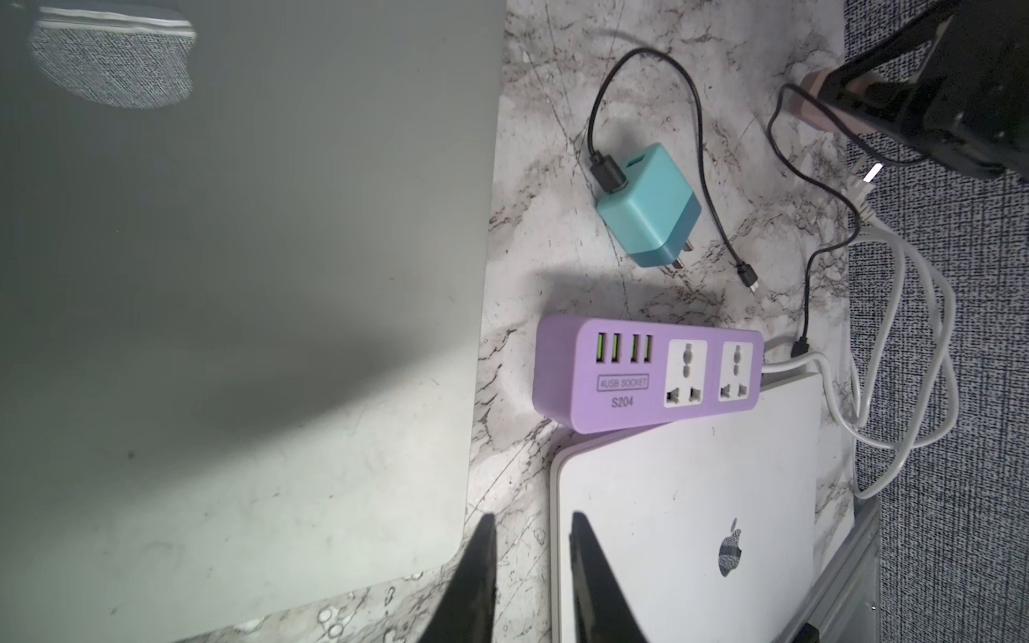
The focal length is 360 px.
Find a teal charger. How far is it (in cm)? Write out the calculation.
Position in the image: (651, 210)
Endpoints: (623, 168), (680, 251)
Apparent span = √((680 − 623)² + (251 − 168)²) = 101 px
Real span ≈ 5.0 cm
Distance = focal length × real span / apparent span = 360 × 5.0 / 101 = 17.8 cm
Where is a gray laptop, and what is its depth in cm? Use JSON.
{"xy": [244, 237], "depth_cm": 10.4}
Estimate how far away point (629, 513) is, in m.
0.200
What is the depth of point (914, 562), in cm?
45.8
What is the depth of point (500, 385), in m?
0.167
